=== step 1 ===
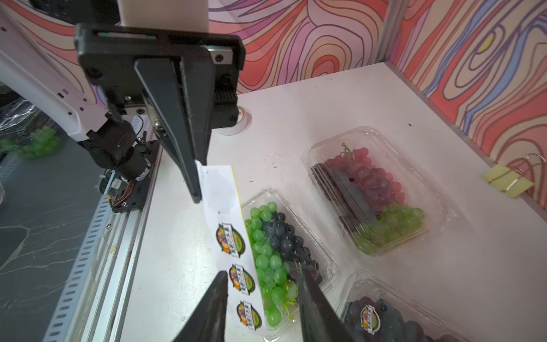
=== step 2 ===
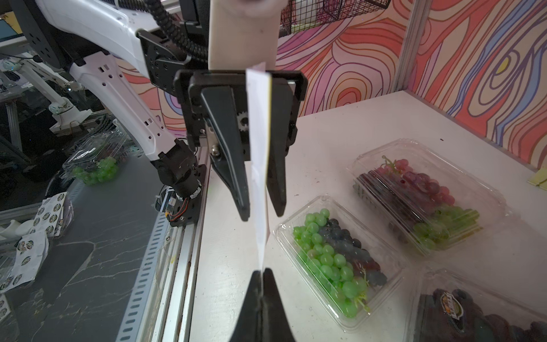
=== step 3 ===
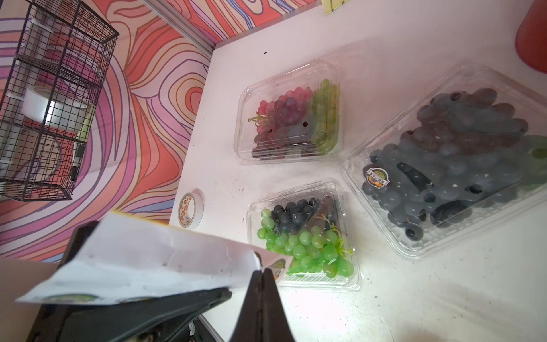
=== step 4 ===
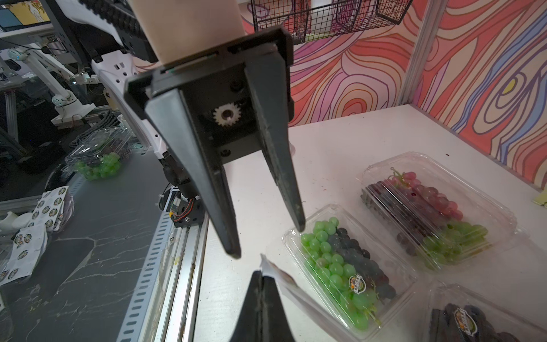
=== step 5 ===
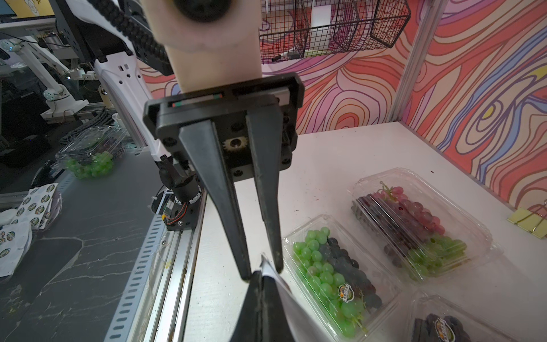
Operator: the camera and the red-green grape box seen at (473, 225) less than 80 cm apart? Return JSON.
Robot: {"value": true}
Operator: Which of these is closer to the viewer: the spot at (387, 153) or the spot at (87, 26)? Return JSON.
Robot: {"value": "spot at (87, 26)"}
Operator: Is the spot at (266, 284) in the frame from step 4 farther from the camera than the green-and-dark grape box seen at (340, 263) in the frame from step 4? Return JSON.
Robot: {"value": false}
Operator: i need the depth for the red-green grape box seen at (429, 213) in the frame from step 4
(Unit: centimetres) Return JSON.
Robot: {"value_cm": 34.2}
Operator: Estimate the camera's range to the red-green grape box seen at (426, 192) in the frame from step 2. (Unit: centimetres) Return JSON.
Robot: {"value_cm": 34.8}
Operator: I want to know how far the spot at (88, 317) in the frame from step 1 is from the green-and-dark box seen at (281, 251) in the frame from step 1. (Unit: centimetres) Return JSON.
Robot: {"value_cm": 34.3}
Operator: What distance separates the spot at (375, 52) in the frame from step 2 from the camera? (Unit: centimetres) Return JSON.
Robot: {"value_cm": 66.1}
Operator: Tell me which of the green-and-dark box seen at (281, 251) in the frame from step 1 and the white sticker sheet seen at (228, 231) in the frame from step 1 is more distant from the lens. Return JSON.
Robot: {"value": "green-and-dark box"}
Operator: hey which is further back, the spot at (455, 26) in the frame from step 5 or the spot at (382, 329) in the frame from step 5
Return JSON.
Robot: {"value": "spot at (455, 26) in the frame from step 5"}
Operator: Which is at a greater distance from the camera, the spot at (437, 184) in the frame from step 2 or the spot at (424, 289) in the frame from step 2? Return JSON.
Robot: {"value": "spot at (437, 184) in the frame from step 2"}
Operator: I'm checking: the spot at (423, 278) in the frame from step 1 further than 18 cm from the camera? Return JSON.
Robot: {"value": true}
